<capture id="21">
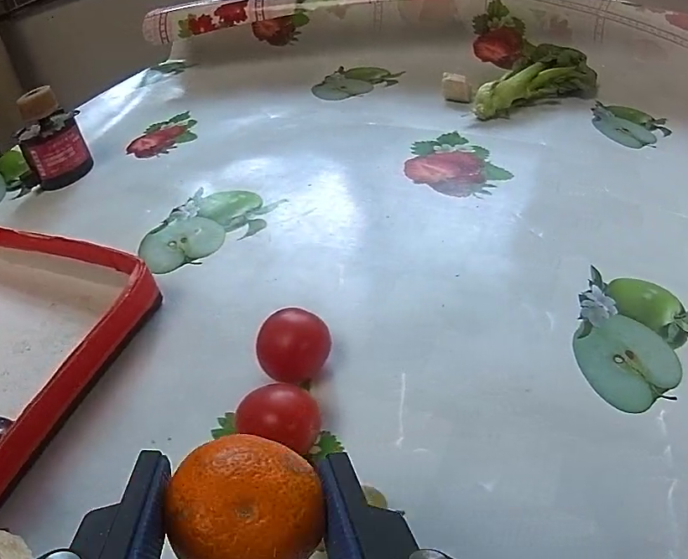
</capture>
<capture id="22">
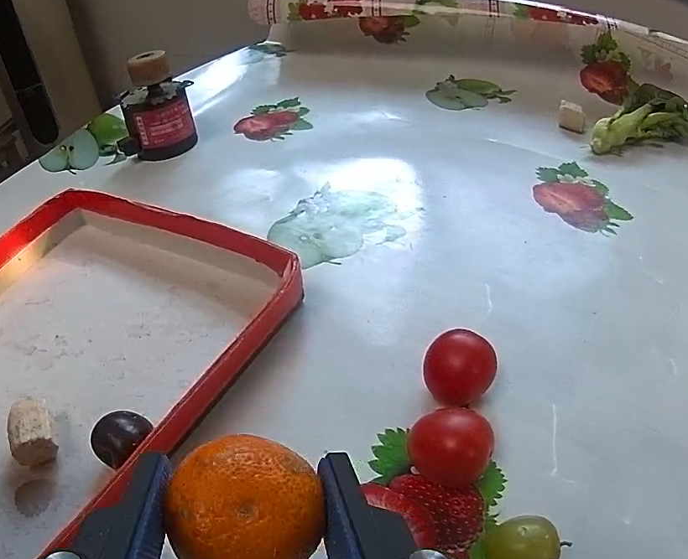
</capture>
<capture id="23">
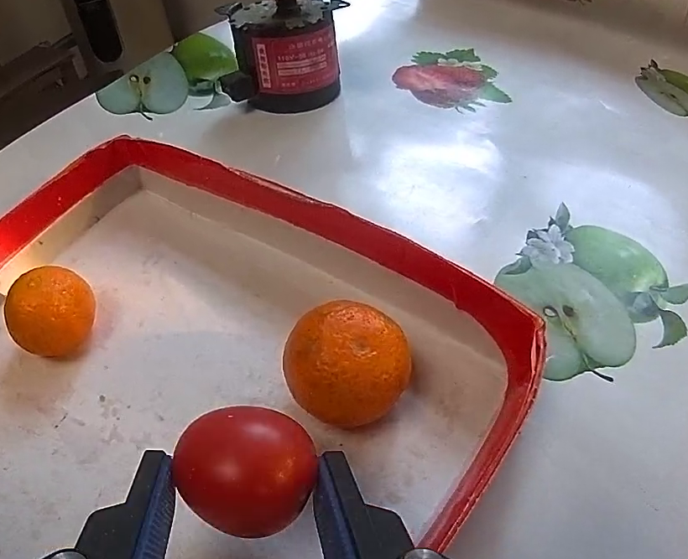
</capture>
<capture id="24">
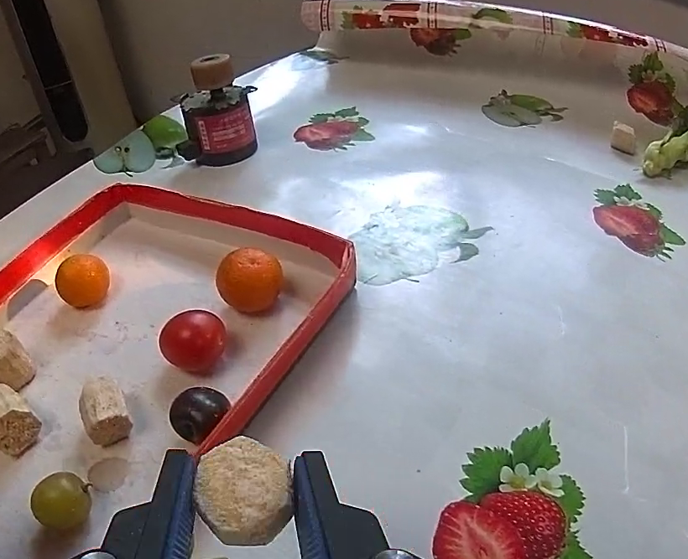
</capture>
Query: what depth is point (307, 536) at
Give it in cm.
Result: 9 cm
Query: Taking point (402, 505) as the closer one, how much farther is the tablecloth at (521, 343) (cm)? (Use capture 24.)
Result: 6 cm
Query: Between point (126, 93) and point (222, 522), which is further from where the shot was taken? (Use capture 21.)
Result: point (126, 93)
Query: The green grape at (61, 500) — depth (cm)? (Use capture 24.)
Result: 18 cm
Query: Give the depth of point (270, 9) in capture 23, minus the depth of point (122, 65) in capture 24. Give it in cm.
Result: -172 cm
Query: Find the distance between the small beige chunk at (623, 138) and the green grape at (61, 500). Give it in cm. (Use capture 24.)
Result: 50 cm
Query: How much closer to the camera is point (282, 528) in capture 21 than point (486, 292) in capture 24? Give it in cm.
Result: 20 cm
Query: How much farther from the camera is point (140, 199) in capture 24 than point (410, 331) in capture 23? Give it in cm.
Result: 18 cm
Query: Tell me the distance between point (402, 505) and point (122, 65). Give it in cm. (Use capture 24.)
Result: 228 cm
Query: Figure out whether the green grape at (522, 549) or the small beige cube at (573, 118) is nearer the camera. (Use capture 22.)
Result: the green grape
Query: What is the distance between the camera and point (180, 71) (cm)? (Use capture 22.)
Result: 176 cm
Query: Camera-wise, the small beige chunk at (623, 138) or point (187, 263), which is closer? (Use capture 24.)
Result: point (187, 263)
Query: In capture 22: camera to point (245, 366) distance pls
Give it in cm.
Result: 24 cm
